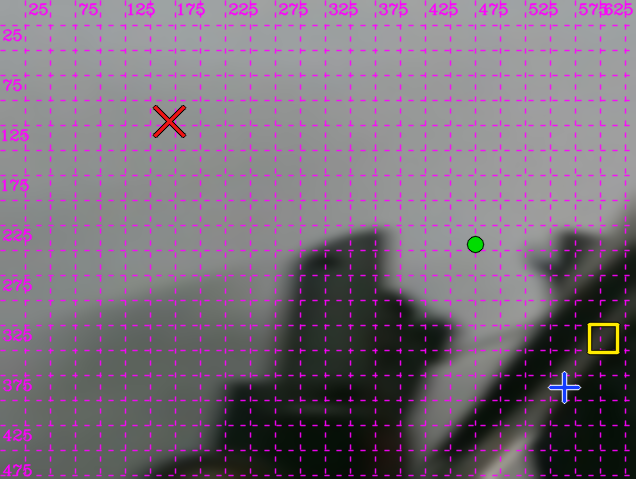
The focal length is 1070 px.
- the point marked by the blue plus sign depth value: 0.084 m
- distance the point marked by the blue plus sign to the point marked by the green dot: 0.057 m
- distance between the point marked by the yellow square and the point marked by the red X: 0.074 m
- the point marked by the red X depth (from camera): 0.139 m
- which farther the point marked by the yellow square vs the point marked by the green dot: The point marked by the green dot
